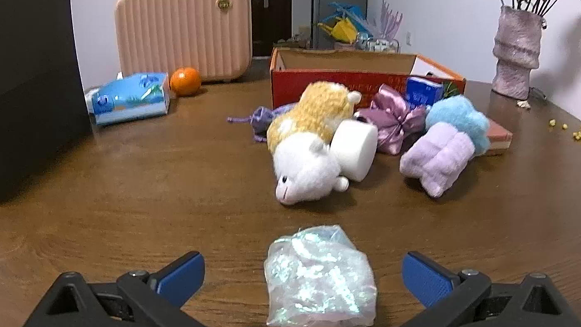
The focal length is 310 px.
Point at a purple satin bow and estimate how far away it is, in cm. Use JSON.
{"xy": [394, 122], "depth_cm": 36.7}
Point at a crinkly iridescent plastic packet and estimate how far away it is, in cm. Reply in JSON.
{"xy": [319, 280], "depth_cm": 15.0}
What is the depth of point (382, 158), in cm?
36.7
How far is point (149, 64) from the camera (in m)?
0.60
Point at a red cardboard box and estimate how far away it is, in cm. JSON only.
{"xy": [348, 74], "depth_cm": 45.4}
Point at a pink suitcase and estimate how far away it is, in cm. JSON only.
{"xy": [182, 26], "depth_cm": 56.5}
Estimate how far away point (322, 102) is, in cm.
30.1
